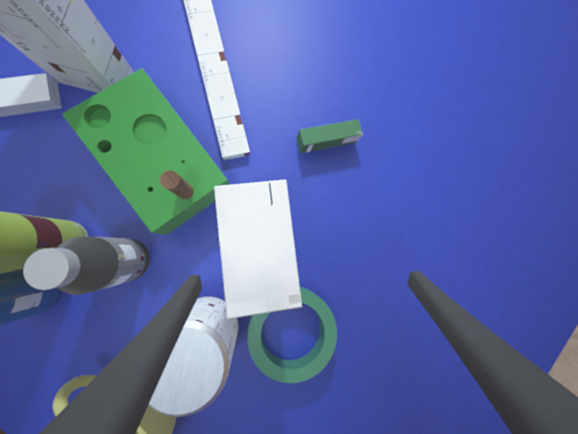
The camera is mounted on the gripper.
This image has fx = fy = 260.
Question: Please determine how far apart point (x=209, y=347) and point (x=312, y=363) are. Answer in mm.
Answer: 146

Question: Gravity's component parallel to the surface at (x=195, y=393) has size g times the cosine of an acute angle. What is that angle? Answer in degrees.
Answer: 90

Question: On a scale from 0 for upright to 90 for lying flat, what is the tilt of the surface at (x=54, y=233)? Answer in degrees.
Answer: 0

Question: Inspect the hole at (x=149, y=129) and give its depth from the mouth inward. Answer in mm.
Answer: 6

